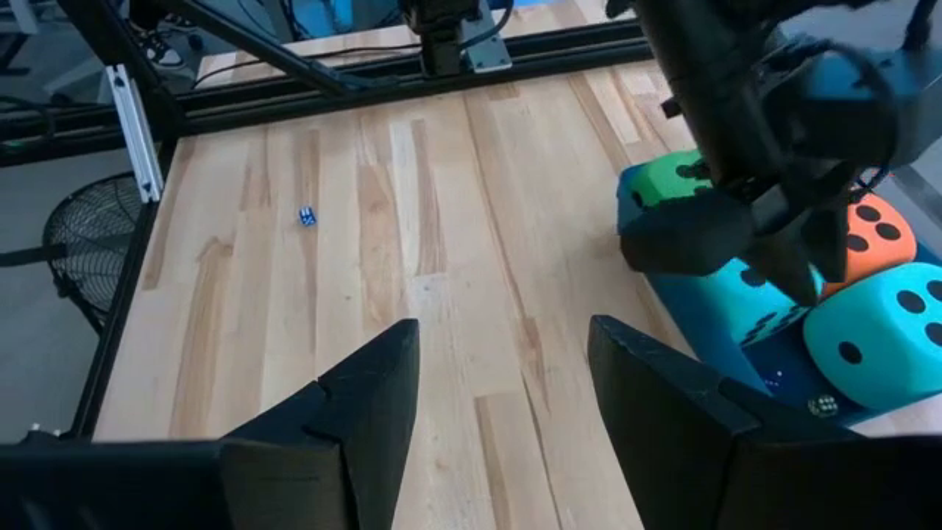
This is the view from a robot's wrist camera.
hmm, the teal die near <875, 326>... left of my hand or right?
(1) left
(2) right
Answer:
2
What forward advance puts the fingertips level with the teal die near <875, 326>?
(1) 681 millimeters
(2) 292 millimeters
(3) 192 millimeters
(4) 446 millimeters
Answer:
3
